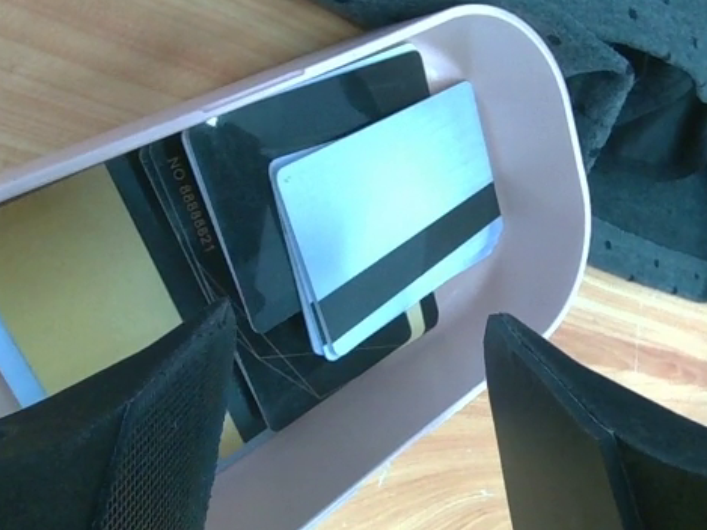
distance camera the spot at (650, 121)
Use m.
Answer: 0.268 metres
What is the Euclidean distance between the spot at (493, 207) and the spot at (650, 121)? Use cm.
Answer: 10.4 centimetres
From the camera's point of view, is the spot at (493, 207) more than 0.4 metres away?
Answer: No
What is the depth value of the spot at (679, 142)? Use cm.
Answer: 28.7 centimetres
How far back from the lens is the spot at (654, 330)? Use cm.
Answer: 31.0 centimetres
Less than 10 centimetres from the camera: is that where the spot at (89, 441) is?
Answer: Yes
